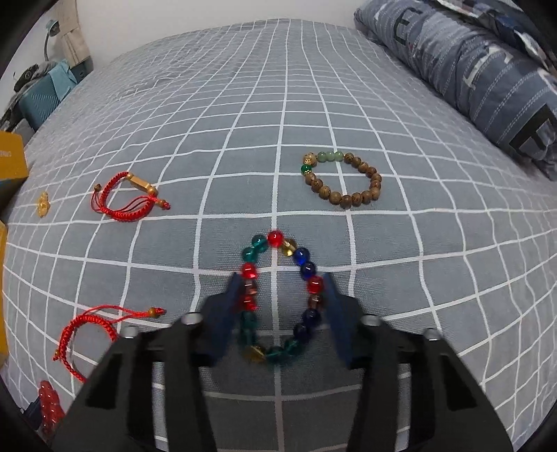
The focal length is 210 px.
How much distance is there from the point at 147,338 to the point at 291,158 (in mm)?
159

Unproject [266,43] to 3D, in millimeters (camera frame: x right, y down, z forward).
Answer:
(-58, -581, 492)

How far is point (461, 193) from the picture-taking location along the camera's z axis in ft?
0.493

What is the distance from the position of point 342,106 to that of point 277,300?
0.809 feet

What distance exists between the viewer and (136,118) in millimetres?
243

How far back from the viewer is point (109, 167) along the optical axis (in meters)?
0.173

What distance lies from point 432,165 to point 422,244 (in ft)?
0.334

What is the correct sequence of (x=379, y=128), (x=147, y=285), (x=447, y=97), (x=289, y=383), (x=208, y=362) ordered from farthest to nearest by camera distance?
(x=447, y=97) > (x=379, y=128) > (x=147, y=285) > (x=289, y=383) > (x=208, y=362)

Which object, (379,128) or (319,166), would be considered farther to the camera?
(379,128)

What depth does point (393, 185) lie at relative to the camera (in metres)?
0.155

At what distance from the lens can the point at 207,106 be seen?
241 millimetres

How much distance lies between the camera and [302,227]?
0.134 meters

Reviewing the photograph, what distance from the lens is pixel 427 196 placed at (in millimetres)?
149

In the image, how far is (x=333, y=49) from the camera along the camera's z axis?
1.566 ft

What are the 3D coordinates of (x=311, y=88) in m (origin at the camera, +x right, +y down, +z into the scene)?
(0.042, -0.215, 0.282)

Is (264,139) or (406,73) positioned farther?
(406,73)

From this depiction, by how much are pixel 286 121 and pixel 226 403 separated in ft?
0.796
